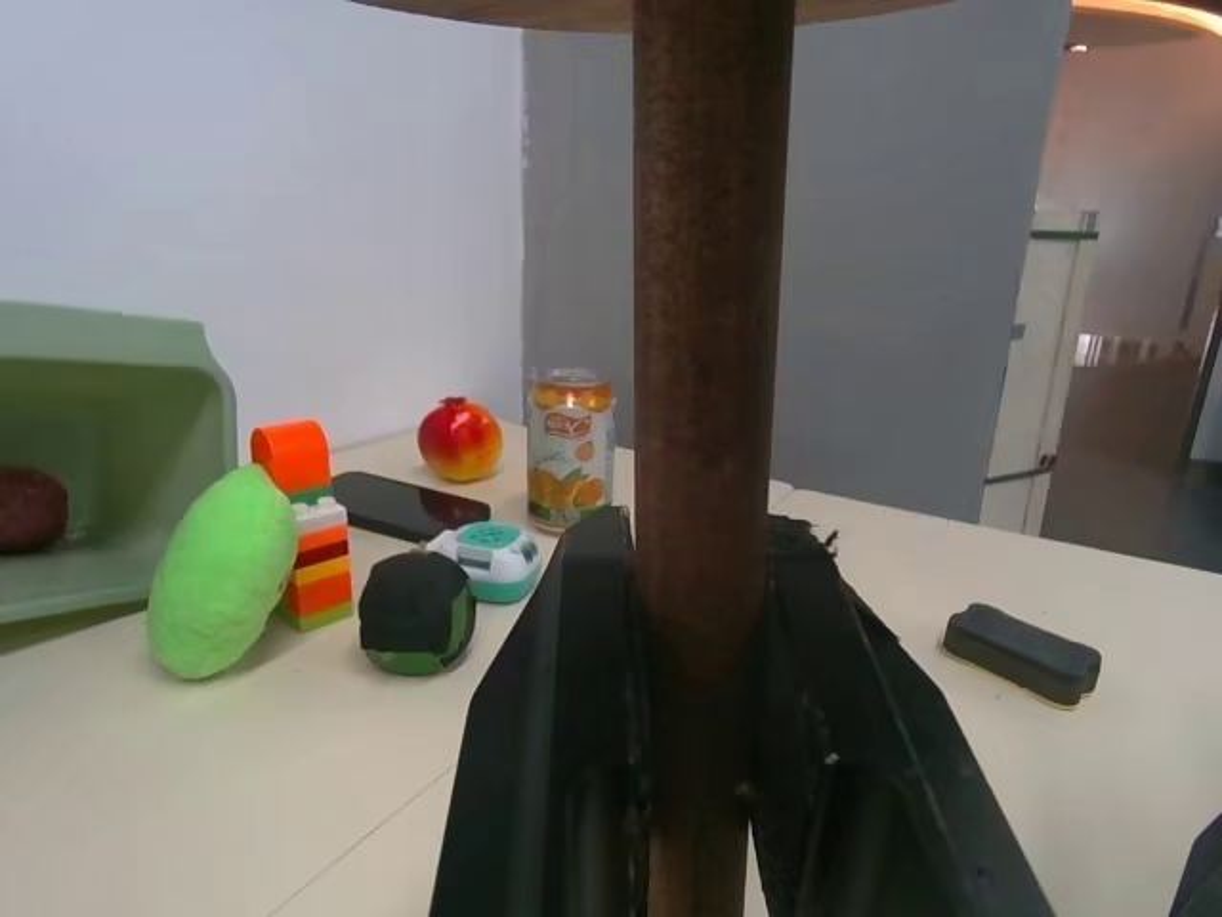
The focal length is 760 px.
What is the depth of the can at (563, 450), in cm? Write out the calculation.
True size ~ 6.3 cm
Opposite edges: (527, 450), (613, 450)
Apparent size = 613 - 527 = 86 px
Distance from the camera = focal length * true size / apparent size = 760 * 6.3 / 86 = 55.7 cm
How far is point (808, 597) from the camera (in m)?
0.07
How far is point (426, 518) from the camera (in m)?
0.56
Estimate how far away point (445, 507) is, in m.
0.58
